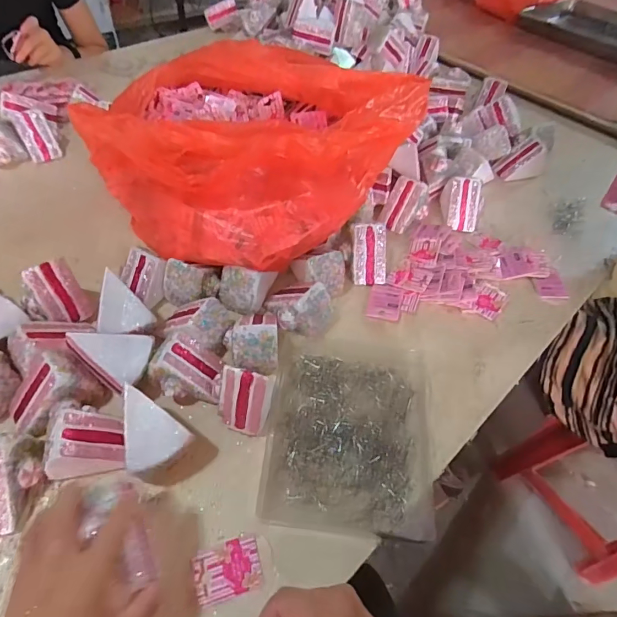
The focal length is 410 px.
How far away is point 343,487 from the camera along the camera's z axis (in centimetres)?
44.8

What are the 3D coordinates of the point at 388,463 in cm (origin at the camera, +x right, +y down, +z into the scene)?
(8.9, 17.2, 46.2)

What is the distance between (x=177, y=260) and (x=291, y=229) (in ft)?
0.520

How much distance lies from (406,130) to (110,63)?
0.915 metres

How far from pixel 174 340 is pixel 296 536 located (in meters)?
0.247

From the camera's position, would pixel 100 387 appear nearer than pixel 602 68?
Yes

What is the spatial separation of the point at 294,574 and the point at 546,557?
119.2 cm

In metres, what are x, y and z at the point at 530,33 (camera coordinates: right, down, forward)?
(0.849, -1.049, 1.583)

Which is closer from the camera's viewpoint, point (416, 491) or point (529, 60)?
point (416, 491)

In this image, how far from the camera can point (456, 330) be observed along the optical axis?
23.53 inches

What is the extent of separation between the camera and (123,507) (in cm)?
34.2

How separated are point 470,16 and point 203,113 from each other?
5.080ft

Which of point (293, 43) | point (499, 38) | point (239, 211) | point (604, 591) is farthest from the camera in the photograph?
point (499, 38)

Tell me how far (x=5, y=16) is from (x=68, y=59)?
215 mm

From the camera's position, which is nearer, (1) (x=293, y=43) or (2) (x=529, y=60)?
(1) (x=293, y=43)

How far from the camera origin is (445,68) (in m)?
1.067

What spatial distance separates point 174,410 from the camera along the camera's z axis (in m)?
0.491

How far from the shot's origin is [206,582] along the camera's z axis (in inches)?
15.31

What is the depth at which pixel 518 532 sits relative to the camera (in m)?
1.274

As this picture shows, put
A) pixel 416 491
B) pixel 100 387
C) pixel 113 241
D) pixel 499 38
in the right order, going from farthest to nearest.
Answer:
pixel 499 38, pixel 113 241, pixel 100 387, pixel 416 491

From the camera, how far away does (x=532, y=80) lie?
1.339m

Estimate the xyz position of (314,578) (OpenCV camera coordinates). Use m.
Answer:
(0.006, 0.260, 0.400)

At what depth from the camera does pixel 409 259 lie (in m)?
0.664
